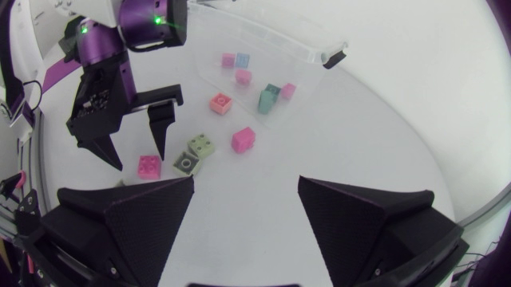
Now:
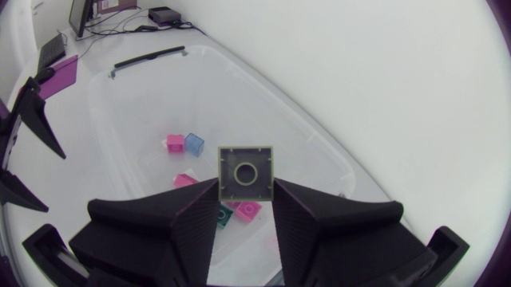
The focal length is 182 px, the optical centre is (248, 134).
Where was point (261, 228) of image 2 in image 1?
[301, 106]
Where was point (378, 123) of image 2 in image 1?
[367, 48]
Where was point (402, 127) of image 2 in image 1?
[385, 48]
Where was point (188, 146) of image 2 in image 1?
[237, 63]
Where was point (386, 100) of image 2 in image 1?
[368, 30]
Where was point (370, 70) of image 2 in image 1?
[352, 12]
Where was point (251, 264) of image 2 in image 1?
[301, 127]
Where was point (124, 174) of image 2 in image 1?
[189, 82]
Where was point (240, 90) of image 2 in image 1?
[274, 14]
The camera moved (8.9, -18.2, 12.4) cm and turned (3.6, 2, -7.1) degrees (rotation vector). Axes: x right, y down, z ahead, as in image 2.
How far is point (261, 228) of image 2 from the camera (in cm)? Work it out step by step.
In image 1: (301, 106)
Lens distortion: too large to triangulate
Estimated depth ≈ 27.5 cm
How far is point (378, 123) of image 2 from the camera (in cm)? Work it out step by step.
In image 1: (367, 48)
Lens distortion: too large to triangulate
Estimated depth ≈ 37.0 cm
